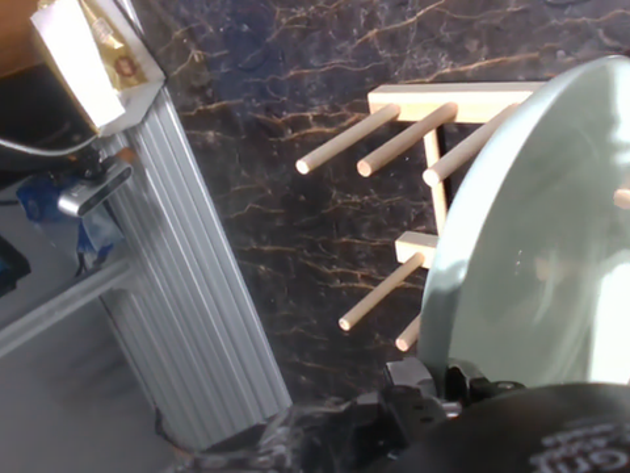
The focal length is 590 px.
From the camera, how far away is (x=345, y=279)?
1.763ft

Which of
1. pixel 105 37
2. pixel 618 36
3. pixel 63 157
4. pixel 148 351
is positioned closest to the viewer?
pixel 618 36

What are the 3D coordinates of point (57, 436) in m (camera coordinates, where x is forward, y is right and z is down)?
(1.136, -0.486, 0.378)

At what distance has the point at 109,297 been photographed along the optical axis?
925 millimetres

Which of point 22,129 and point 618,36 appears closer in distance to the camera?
point 618,36

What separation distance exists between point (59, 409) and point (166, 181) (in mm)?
706

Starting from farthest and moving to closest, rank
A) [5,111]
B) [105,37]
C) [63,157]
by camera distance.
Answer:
[5,111] → [63,157] → [105,37]

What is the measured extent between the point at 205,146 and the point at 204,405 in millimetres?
471

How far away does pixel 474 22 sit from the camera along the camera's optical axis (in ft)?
1.14

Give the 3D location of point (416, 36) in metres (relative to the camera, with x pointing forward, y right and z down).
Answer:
(0.375, 0.064, -0.126)

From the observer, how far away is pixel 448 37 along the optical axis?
363mm

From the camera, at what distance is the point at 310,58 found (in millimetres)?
439

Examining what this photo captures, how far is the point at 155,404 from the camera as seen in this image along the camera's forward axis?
3.371 ft

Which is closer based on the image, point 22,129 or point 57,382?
point 22,129

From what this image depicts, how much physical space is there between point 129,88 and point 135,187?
0.629 feet

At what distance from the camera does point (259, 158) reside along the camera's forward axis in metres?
0.53

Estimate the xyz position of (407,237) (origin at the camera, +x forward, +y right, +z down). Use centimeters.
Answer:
(44.6, 7.0, 0.1)

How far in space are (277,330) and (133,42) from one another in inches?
12.74

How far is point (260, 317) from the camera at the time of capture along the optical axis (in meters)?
0.67

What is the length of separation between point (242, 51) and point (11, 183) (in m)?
0.44

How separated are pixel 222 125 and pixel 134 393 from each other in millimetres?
873

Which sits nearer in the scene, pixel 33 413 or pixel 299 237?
pixel 299 237

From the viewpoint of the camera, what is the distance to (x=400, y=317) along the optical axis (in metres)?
0.51
